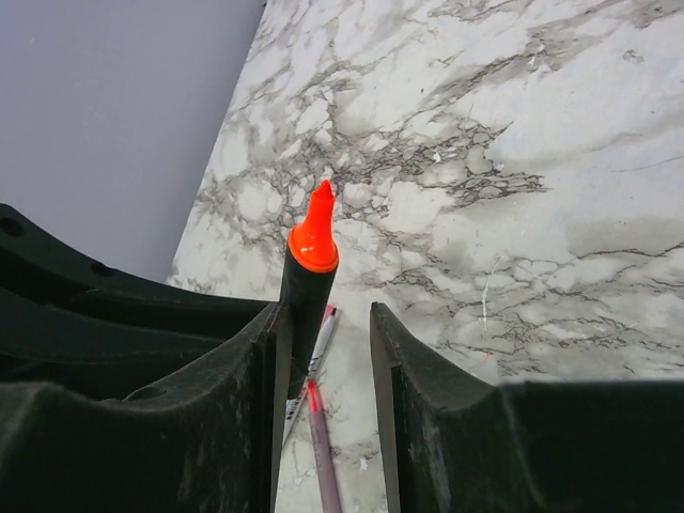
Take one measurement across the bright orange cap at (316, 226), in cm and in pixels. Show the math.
Physical size: about 1.3 cm
Endpoints: (293, 228), (331, 225)
Size in pixels = sqrt((331 - 293)^2 + (228 - 225)^2) = 38 px
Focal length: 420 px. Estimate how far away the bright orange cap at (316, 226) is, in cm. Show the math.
Distance from the camera = focal length * physical size / size in pixels = 420 * 1.3 / 38 = 14.4 cm
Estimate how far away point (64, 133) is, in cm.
58.3
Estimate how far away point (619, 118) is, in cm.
22.4
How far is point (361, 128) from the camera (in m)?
0.392
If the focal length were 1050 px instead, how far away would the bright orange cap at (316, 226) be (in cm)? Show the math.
Distance from the camera = focal length * physical size / size in pixels = 1050 * 1.3 / 38 = 35.9 cm
